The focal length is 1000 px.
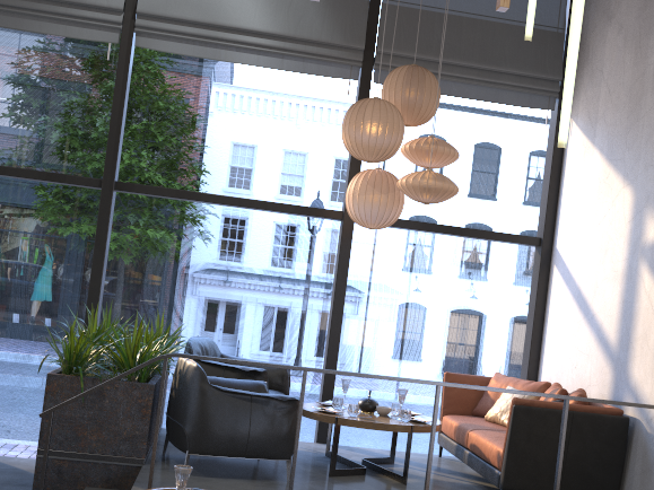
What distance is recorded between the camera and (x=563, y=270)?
338 inches

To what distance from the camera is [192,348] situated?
25.9 ft

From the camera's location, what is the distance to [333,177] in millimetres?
26144

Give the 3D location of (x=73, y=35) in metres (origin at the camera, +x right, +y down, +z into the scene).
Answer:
(-2.13, -1.77, 8.65)

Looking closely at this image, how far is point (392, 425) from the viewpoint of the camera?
23.0 ft

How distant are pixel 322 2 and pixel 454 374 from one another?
11.3 ft

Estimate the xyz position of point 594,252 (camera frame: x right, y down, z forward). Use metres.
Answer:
(2.13, 0.06, 7.89)

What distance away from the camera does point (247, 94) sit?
25.9m

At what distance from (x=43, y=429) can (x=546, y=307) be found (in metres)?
4.49

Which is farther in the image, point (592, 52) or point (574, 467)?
point (592, 52)

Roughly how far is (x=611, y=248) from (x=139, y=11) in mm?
4385

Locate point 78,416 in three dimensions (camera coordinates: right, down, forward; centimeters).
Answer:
(-164, 114, 670)

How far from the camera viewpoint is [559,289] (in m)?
8.61

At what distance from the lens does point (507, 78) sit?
897cm

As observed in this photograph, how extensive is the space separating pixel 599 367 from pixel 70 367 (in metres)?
3.84

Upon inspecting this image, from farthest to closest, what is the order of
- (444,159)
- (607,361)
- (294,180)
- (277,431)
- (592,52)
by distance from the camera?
(294,180)
(592,52)
(444,159)
(607,361)
(277,431)

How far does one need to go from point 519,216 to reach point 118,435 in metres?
20.9

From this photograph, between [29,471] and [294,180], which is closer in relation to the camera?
[29,471]

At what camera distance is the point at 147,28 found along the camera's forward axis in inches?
342

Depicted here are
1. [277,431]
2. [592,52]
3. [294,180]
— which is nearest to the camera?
[277,431]

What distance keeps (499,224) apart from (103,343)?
789 inches

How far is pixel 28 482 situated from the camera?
7.48m

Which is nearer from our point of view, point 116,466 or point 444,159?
point 116,466
